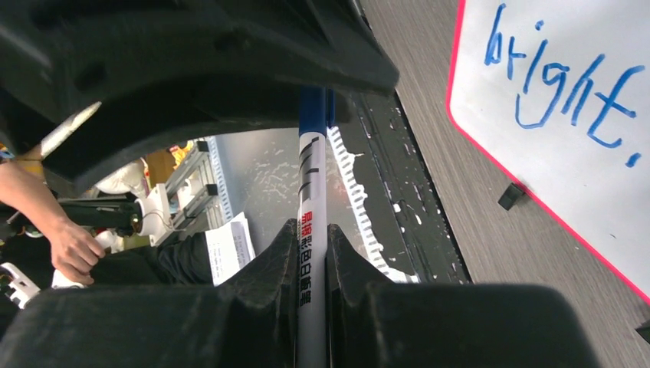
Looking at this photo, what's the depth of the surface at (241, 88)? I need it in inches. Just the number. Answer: 5.2
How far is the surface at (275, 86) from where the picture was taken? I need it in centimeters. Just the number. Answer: 13.9
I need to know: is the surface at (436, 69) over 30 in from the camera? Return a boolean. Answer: False
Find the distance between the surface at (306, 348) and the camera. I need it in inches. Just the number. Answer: 3.5
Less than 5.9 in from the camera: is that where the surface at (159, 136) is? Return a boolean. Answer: True
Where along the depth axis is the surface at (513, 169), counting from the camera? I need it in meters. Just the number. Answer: 0.309
